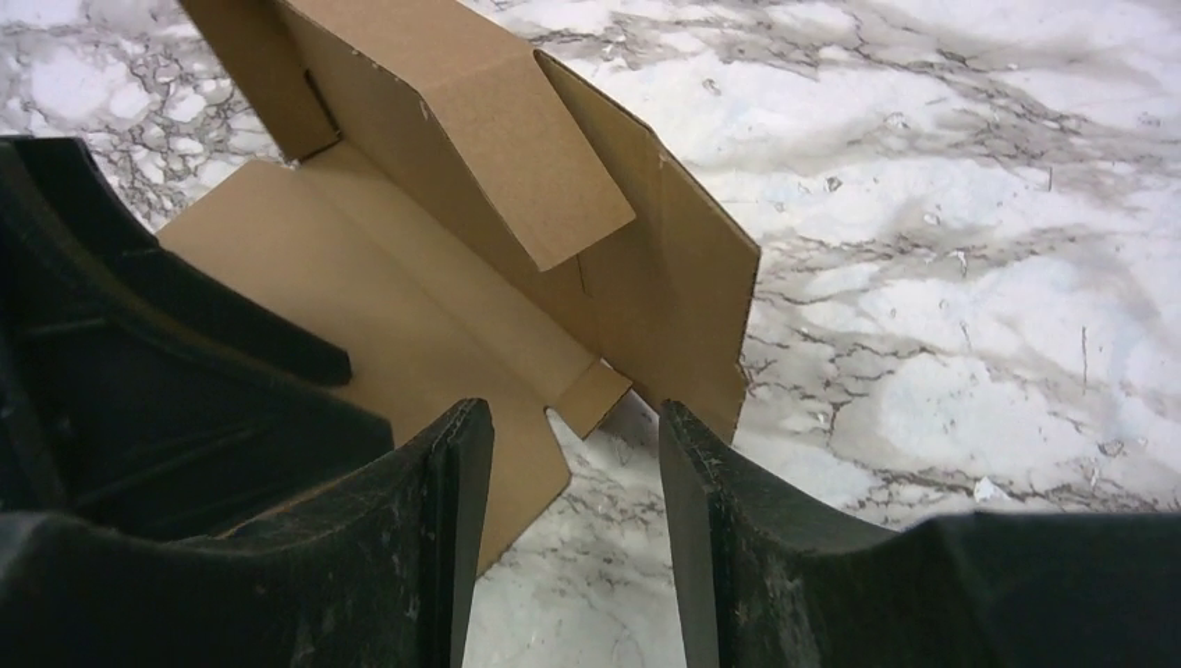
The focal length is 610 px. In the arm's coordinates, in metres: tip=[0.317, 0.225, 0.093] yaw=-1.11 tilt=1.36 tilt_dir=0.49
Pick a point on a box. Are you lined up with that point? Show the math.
Box: pixel (489, 240)
Where the gripper would land if lowered straight down: (614, 490)
Gap right in the image ~ -0.044 m
Gap up in the image ~ 0.093 m
Image right, in the arm's axes = (cos(yaw), sin(yaw)) = (cos(-1.11), sin(-1.11)) = (0.445, -0.896)
Image up, in the arm's axes = (-sin(yaw), cos(yaw)) = (0.896, 0.445)
Move = gap right * image right + gap up * image up = -0.044 * (0.445, -0.896) + 0.093 * (0.896, 0.445) = (0.064, 0.081) m
Target = tip + move = (0.317, 0.225) + (0.064, 0.081) = (0.381, 0.306) m
Length of the move = sqrt(0.064**2 + 0.081**2) = 0.103 m
Lined up (within 0.02 m)? 0.103 >= 0.02, so no
